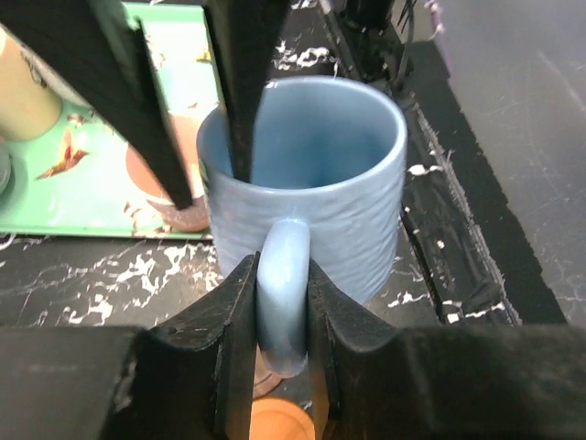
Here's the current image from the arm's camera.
**Question:** Pixel (427, 225) is how far from the camera?
(A) 0.230 m
(B) 0.389 m
**Answer:** B

**Question:** Going by depth from the camera, is pixel (24, 81) the nearer one relative to pixel (29, 405)?
(A) No
(B) Yes
**Answer:** A

**Question:** For my depth test, please say which of pixel (505, 46) and pixel (204, 240) is the farther object.
(A) pixel (204, 240)
(B) pixel (505, 46)
**Answer:** B

**Question:** Tell me how far into the scene pixel (78, 269) sits, measured from the camera.
(A) 0.355 m
(B) 0.645 m
**Answer:** A

**Question:** what depth is pixel (438, 54) at
(A) 0.134 m
(B) 0.471 m
(C) 0.252 m
**Answer:** B

**Question:** Please determine how far apart pixel (24, 81) and pixel (427, 225) are.
(A) 0.210 m
(B) 0.438 m
(C) 0.101 m
**Answer:** B

